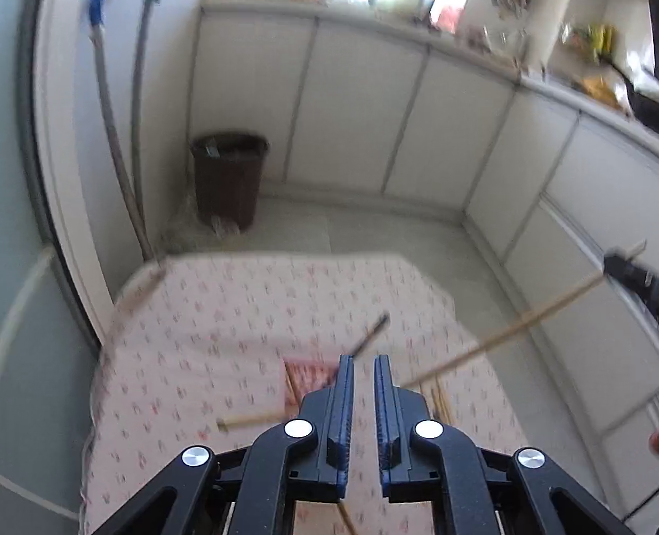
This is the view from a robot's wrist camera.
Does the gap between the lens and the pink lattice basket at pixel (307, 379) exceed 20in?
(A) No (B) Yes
(A)
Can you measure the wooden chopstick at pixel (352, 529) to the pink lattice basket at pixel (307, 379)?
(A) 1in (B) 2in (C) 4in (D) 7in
(D)
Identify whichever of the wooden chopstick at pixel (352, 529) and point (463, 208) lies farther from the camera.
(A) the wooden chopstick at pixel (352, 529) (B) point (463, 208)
(B)
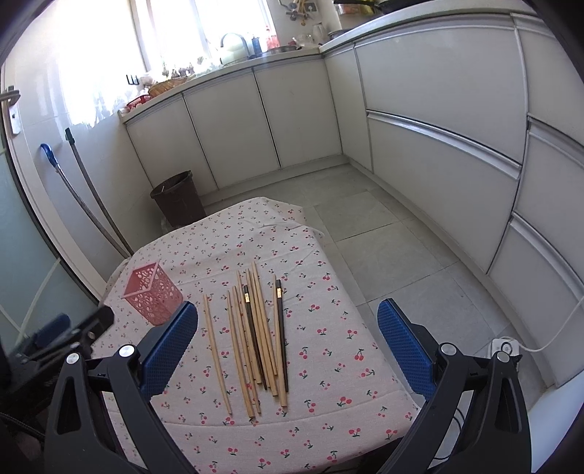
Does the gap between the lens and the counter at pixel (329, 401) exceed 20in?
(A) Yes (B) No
(B)
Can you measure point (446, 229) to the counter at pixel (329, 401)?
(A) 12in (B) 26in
(B)
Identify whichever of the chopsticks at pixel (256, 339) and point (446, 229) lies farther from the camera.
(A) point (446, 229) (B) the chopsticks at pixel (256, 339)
(A)
